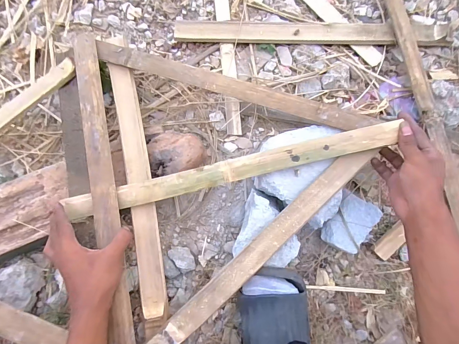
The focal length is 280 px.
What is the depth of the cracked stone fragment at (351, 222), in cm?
47.4
